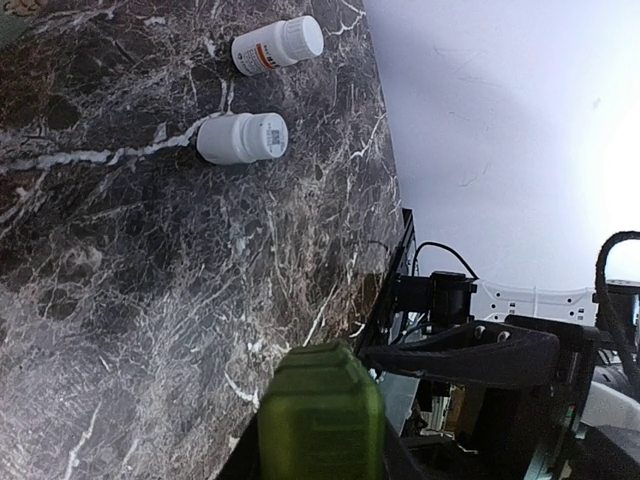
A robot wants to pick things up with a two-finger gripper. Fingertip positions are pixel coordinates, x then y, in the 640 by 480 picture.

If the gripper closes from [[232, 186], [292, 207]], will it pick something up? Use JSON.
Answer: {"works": false, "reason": "slips"}

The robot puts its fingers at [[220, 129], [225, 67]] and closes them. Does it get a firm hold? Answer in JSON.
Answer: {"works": false, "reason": "finger_hits_object"}

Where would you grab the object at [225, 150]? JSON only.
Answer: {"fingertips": [[225, 97], [239, 181]]}

